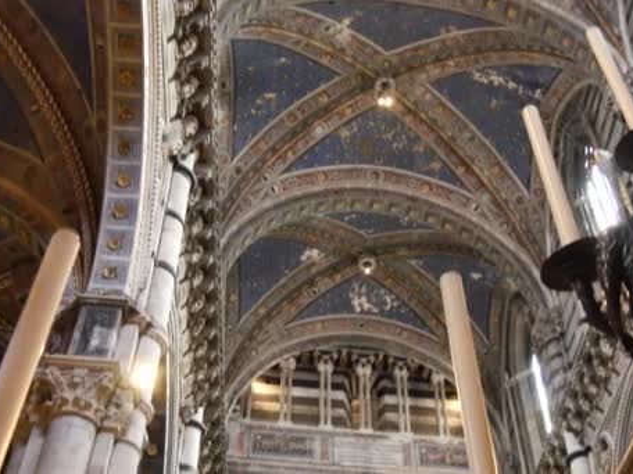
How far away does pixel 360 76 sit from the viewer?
12947 millimetres

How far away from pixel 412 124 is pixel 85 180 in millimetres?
7222

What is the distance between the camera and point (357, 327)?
16.4m

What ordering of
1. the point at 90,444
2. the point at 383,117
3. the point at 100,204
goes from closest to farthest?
the point at 90,444
the point at 100,204
the point at 383,117

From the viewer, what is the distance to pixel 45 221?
7733 millimetres

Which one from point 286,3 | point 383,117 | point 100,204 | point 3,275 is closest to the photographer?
point 100,204

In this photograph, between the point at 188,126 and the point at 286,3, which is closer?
the point at 188,126

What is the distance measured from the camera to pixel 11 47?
7.23 metres

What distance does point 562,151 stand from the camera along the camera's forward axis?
12.3 meters

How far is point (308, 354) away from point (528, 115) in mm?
13679

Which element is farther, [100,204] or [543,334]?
[543,334]

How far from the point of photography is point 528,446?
45.2 ft

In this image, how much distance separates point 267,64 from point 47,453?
8.39 meters

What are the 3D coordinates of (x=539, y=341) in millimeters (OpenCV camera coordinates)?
(3364, 1582, 12606)

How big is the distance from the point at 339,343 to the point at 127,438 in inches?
440

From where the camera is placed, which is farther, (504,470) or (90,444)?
(504,470)

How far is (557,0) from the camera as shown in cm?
1071

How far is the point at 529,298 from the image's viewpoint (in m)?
13.0

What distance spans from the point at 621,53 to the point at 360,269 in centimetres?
685

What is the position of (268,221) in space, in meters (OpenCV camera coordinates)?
(-0.75, -0.25, 13.25)

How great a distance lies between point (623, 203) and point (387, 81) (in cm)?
1057

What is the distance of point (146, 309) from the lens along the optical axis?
614cm

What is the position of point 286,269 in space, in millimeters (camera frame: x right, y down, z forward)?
(-543, 595, 15349)
